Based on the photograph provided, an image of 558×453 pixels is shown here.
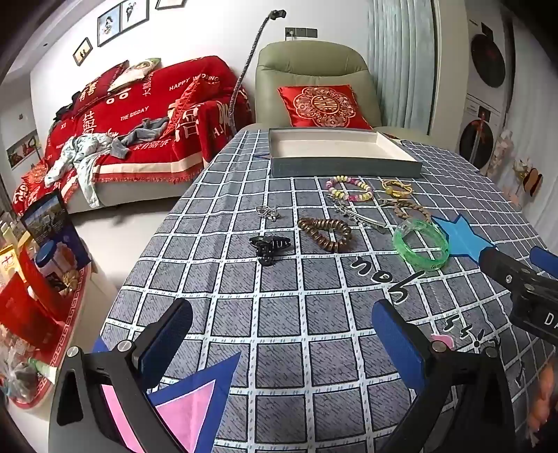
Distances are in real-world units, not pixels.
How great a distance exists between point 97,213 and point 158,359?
78.45 inches

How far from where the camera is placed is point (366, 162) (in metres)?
0.329

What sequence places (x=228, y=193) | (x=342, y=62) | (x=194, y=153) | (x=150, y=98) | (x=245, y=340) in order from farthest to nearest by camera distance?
(x=150, y=98), (x=342, y=62), (x=194, y=153), (x=228, y=193), (x=245, y=340)

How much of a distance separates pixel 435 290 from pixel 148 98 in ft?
6.358

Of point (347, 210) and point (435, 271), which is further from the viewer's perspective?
point (347, 210)

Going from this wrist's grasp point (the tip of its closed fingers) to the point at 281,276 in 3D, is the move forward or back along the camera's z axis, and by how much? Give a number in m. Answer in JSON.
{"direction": "forward", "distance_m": 0.068}

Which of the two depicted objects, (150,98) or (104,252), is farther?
(150,98)

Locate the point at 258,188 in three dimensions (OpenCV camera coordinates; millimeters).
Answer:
(-34, -76, 322)

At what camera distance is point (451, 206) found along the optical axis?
0.923ft

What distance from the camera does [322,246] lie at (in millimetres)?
225

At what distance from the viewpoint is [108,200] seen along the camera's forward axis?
3.503ft

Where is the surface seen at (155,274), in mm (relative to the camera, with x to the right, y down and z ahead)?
(-136, 39, 201)

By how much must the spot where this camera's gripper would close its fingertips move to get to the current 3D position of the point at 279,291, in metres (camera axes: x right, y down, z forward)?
(-0.001, 0.013, 0.056)

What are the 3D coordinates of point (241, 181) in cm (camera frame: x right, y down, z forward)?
(-6.6, -9.6, 34.7)

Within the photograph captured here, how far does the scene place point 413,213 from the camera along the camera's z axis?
267 mm

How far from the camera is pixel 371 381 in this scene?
0.121 metres

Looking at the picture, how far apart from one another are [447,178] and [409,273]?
1.149 feet

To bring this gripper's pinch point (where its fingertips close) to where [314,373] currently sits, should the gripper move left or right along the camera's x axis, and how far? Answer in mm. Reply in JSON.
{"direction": "right", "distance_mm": 23}

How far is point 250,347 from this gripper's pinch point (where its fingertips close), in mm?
57

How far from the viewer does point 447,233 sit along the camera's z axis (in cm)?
23.3

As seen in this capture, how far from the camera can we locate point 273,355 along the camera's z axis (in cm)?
14.3

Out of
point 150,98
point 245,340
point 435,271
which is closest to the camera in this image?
point 245,340

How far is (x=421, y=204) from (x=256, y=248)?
0.264 metres

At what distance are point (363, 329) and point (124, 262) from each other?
1.242 meters

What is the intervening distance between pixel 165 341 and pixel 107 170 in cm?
138.3

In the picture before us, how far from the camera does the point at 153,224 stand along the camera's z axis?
1.174 m

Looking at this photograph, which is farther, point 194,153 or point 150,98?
point 150,98
